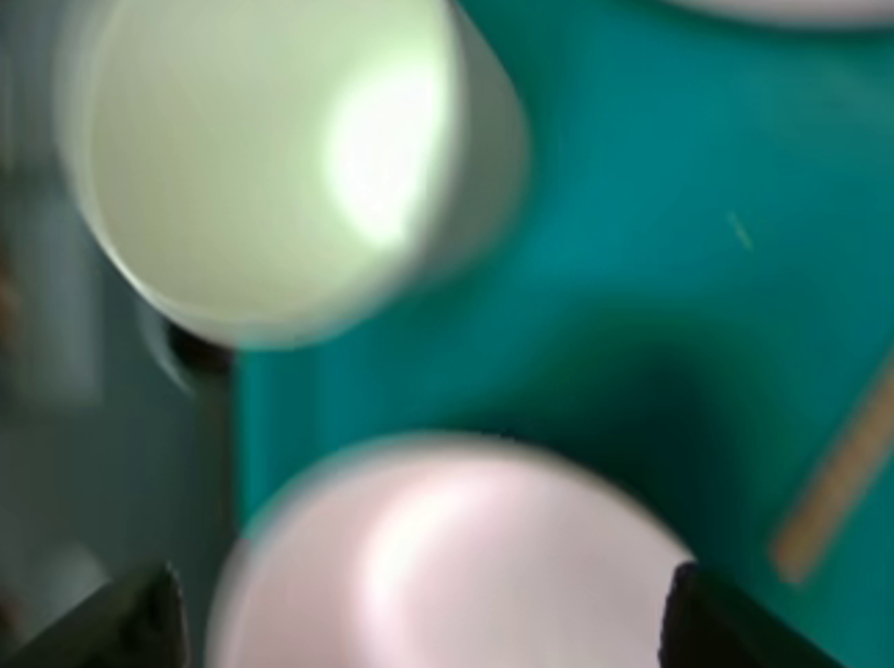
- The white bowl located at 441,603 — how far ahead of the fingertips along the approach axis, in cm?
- That'd be 10.1 cm.
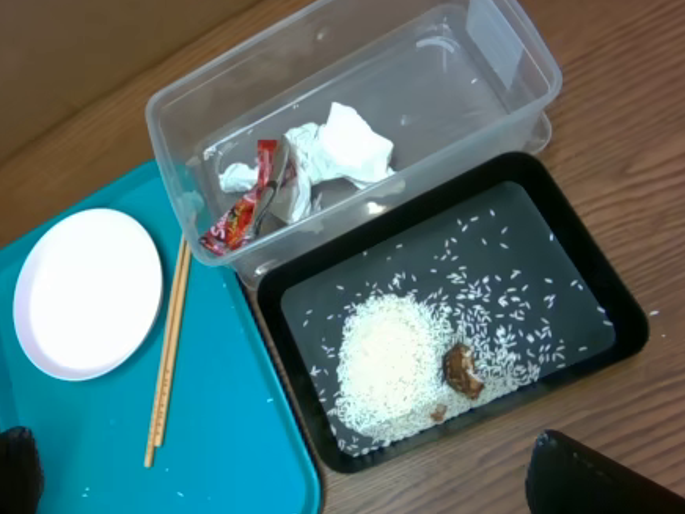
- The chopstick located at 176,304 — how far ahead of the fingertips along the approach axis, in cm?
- That'd be 39.2 cm.
